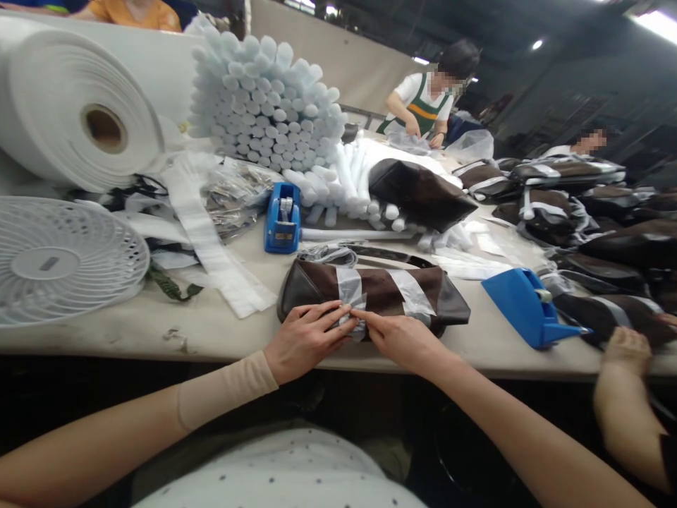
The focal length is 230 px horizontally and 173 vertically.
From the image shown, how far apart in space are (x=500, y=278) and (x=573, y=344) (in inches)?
9.24

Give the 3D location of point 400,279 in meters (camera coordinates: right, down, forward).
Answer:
(0.116, 0.063, 0.420)

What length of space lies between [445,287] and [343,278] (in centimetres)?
21.2

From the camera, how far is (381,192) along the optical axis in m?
0.58

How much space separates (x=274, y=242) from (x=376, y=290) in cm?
23.9

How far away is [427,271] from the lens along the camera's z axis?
451 millimetres

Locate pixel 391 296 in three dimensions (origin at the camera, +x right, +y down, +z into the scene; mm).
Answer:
(92, 100, 392)

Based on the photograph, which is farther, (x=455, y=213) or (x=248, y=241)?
(x=455, y=213)

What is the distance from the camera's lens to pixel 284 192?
1.739 ft

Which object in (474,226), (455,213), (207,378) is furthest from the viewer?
(474,226)

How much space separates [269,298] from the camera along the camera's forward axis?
399 mm

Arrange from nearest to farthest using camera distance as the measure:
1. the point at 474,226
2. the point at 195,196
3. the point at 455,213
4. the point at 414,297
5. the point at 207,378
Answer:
the point at 207,378
the point at 414,297
the point at 195,196
the point at 455,213
the point at 474,226

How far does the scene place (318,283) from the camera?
1.245 feet

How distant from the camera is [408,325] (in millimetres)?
291

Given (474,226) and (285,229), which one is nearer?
(285,229)

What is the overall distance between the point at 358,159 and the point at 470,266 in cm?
52.2

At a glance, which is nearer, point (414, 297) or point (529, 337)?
point (414, 297)

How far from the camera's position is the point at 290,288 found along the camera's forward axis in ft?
1.22

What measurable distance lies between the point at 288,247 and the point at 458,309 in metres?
0.36

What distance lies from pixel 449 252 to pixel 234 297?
0.56m

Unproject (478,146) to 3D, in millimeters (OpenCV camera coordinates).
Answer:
(963, -982, 1532)

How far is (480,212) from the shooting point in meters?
0.93

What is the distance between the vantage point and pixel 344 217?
64.3 cm
